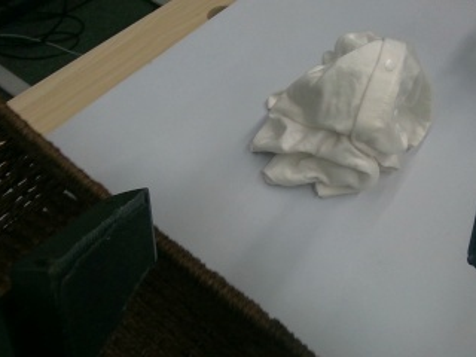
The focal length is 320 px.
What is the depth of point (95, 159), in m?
0.325
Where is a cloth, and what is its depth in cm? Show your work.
Pixel: (350, 112)
Edge pixels: (273, 184), (417, 61)
Apparent size = sqrt((417 - 273)^2 + (184 - 61)^2) = 189 px
True size: about 16.0 cm
Depth = focal length * true size / apparent size = 320 * 16.0 / 189 = 27.1 cm
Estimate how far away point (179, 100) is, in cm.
37.2
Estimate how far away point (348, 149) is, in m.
0.263
